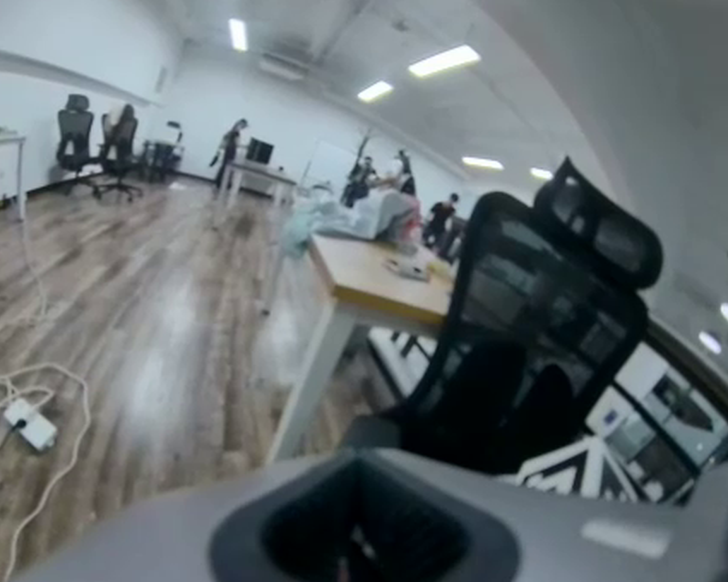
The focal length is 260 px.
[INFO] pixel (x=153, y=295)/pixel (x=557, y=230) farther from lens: pixel (x=153, y=295)
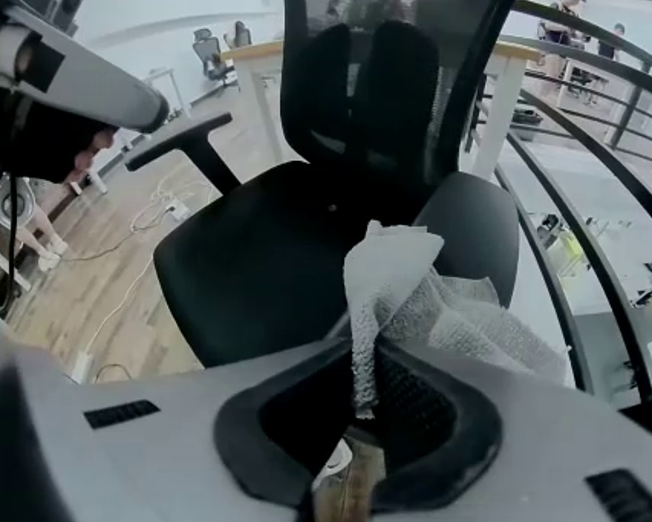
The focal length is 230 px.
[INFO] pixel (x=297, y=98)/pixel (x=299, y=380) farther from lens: pixel (x=297, y=98)
